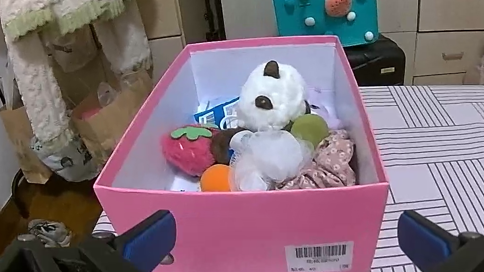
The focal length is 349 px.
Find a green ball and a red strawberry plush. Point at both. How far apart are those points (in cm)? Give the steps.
Green ball: pixel (309, 129), depth ≈ 36.4 cm
Red strawberry plush: pixel (186, 148), depth ≈ 35.5 cm
Gap in the image plane ≈ 13.1 cm
Depth gap = 36.4 − 35.5 = 0.9 cm
Total distance = √(gap in the image plane² + depth gap²) = √(13.1² + 0.9²) = 13.1 cm
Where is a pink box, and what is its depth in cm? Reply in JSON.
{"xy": [242, 231], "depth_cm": 23.1}
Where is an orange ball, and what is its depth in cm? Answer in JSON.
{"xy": [216, 178], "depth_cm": 33.2}
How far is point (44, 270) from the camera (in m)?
0.066
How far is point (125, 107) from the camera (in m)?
1.048
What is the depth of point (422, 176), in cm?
37.1
